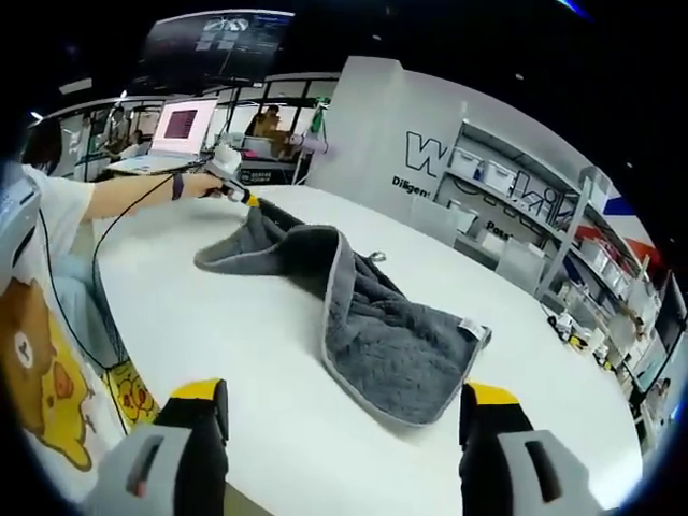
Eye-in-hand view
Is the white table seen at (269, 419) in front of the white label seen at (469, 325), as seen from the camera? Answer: yes
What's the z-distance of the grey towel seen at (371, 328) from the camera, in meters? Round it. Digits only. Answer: 0.33
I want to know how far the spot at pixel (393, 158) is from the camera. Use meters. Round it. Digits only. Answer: 2.51
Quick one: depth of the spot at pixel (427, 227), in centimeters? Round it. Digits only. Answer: 153
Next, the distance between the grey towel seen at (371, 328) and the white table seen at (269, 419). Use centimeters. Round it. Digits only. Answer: 20
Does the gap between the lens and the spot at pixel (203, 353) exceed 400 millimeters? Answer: no
